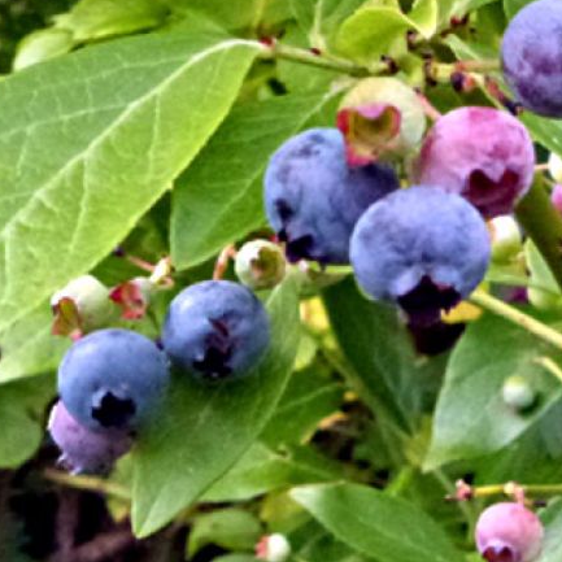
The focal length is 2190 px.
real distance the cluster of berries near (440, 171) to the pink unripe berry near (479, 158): 0.2 inches.
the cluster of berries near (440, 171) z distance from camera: 9.1 inches.
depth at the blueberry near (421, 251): 8.8 inches.
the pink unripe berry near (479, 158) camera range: 9.1 inches.
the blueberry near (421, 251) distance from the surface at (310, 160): 0.7 inches.
